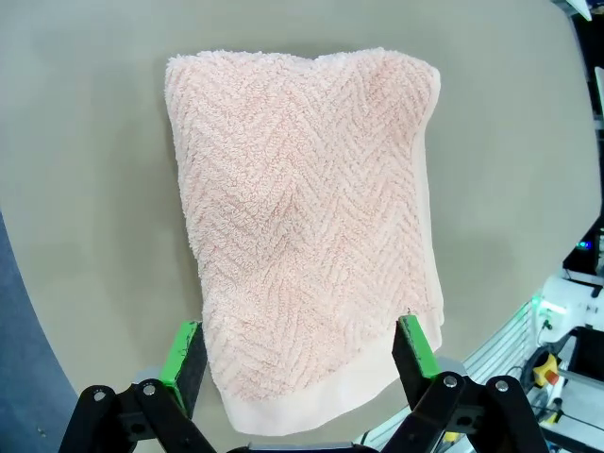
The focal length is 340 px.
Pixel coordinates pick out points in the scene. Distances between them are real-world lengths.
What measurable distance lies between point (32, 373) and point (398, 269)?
51.47 inches

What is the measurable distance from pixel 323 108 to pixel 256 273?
0.11 metres

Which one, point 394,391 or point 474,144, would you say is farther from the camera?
point 474,144

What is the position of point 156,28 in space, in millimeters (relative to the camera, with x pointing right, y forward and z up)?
(-106, 204, 149)

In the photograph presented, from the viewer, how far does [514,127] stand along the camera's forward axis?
0.43m

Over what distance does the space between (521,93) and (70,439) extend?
622 millimetres

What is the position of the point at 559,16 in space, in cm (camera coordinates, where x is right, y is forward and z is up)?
(66.3, 56.6, 55.5)

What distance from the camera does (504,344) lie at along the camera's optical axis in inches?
28.95

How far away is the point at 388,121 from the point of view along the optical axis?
22.7 cm

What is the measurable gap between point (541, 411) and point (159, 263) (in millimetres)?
1243

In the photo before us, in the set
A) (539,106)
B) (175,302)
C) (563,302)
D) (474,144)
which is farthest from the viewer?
(563,302)

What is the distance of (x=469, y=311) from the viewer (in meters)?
0.40

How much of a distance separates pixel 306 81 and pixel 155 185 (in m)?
0.12

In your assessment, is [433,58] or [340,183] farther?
[433,58]

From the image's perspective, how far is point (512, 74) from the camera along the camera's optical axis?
1.387 feet

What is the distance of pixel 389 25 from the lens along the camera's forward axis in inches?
11.86

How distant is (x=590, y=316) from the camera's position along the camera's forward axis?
2.131 feet

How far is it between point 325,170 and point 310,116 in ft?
0.12

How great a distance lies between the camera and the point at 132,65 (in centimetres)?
20.1

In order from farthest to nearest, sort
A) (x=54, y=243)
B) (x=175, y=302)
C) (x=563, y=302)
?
(x=563, y=302), (x=175, y=302), (x=54, y=243)

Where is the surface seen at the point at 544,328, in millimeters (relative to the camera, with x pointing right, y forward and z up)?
(702, 789, -280)

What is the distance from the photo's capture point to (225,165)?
188 mm
